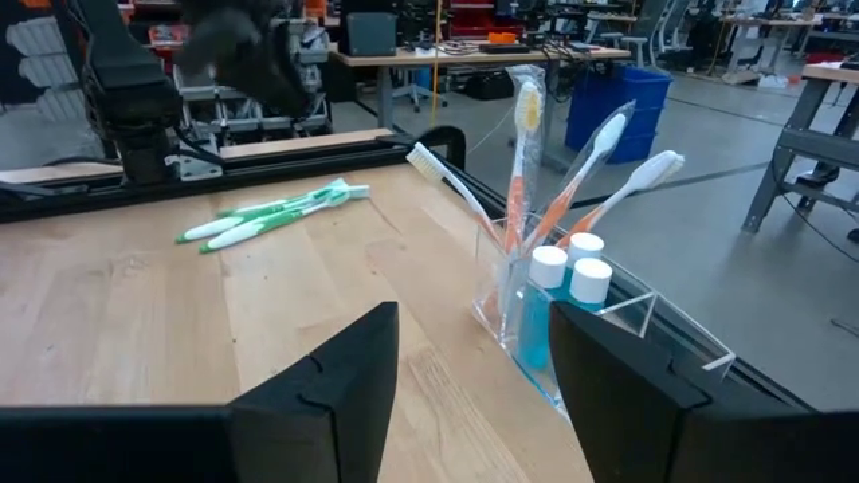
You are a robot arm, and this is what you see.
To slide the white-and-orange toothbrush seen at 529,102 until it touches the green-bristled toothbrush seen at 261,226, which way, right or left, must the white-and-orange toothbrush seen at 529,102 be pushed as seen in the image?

left

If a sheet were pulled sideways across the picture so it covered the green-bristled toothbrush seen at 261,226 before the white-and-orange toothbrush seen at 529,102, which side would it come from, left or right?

left

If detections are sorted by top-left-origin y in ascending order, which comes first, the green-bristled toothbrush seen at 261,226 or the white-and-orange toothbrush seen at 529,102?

the white-and-orange toothbrush

